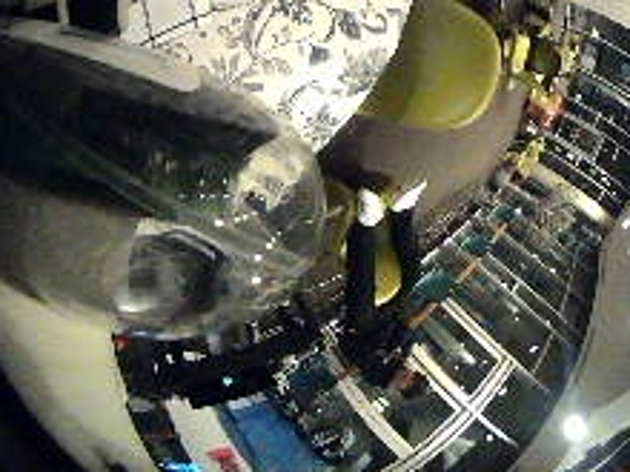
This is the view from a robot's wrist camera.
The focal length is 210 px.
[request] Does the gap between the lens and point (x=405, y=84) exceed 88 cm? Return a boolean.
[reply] false
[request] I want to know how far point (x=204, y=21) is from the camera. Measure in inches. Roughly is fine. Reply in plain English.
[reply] Measured from the camera, point (x=204, y=21) is 6 in away.
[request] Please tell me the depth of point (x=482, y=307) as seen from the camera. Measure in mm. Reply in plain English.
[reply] Looking through the camera, point (x=482, y=307) is about 3481 mm away.
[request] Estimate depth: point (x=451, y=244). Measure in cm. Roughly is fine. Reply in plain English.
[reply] From where the picture was taken, point (x=451, y=244) is about 346 cm away.
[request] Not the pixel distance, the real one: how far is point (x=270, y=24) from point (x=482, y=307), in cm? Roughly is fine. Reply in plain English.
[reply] Straight-line distance, point (x=270, y=24) to point (x=482, y=307): 494 cm.
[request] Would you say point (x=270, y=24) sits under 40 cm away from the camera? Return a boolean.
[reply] true
